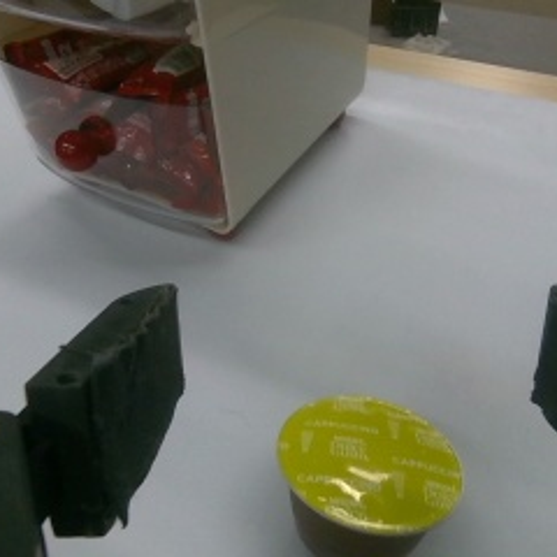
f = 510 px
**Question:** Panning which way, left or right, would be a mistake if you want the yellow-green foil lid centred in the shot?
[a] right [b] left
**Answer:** [b] left

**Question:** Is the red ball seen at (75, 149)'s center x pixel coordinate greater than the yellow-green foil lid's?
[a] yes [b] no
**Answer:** [b] no

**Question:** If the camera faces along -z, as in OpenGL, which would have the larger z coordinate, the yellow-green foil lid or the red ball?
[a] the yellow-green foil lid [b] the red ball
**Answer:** [a] the yellow-green foil lid

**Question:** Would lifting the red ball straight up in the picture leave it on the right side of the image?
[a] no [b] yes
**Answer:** [a] no

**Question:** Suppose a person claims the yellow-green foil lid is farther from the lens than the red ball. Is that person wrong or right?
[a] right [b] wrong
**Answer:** [b] wrong

